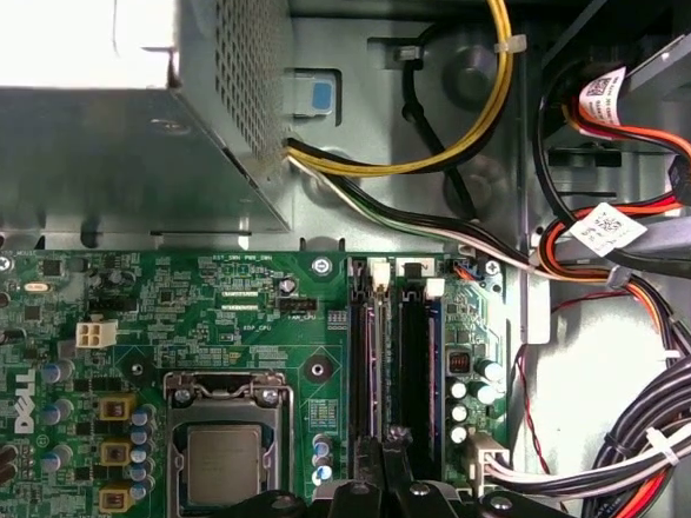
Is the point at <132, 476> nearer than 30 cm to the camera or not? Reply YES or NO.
YES

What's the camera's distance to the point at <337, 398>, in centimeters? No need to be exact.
Close to 19 cm.

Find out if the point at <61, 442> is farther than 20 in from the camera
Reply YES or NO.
NO

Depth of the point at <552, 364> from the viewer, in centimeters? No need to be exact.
The depth is 21 cm.

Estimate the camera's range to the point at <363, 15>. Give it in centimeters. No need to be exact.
Approximately 21 cm.

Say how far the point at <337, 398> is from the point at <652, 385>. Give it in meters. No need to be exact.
Looks like 0.12 m.

